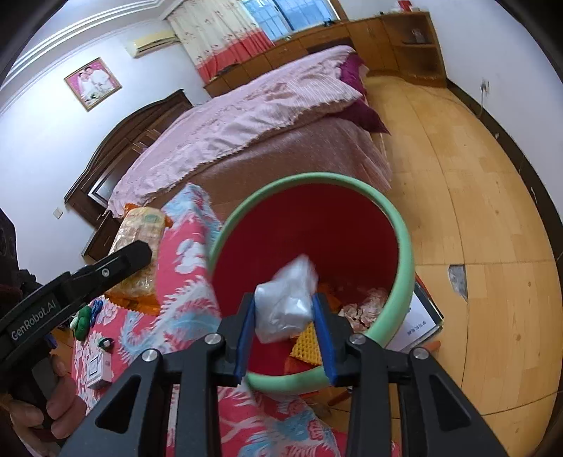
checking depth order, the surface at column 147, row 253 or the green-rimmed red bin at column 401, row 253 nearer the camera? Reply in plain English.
The nearer one is the surface at column 147, row 253.

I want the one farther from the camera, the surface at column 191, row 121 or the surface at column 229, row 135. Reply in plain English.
The surface at column 191, row 121 lies farther out.

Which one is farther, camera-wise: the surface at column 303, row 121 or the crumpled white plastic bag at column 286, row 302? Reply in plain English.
Probably the surface at column 303, row 121.

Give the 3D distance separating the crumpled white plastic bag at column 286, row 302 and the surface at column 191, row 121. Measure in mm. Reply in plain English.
~2245 millimetres

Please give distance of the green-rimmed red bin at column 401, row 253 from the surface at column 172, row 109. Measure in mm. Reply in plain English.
Around 3037 millimetres.

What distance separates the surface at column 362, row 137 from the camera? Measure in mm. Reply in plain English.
Depth: 543 millimetres.

